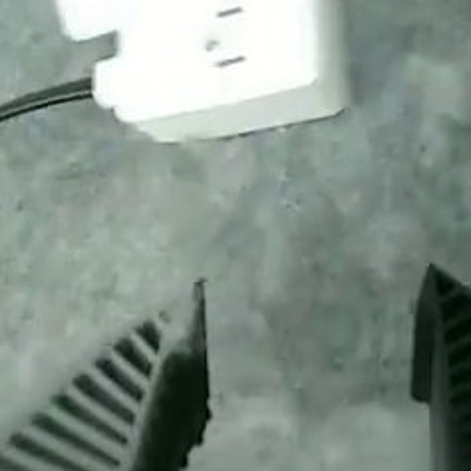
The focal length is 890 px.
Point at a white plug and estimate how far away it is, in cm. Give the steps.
Location: (247, 64)
Endpoints: (95, 84), (341, 34)
Apparent size = √((341 - 95)² + (84 - 34)²) = 251 px
True size ≈ 5.8 cm
Depth = focal length · true size / apparent size = 890 · 5.8 / 251 = 20.6 cm
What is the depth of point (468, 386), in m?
0.105
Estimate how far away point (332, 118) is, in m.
0.201
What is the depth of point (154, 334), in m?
0.116
